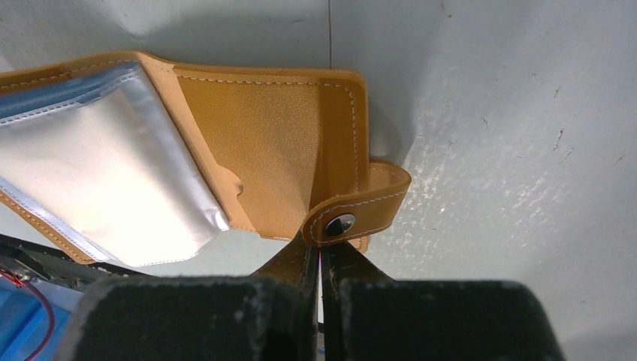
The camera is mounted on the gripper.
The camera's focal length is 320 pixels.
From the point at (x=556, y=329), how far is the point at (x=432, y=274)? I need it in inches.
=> roughly 3.3 inches
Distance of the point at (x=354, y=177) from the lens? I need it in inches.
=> roughly 4.6 inches
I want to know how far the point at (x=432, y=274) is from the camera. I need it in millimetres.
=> roughly 168 millimetres
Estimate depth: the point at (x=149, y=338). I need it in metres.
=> roughly 0.031 metres
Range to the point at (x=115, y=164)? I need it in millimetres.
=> roughly 124 millimetres
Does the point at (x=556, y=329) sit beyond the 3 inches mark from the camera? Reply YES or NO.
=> YES
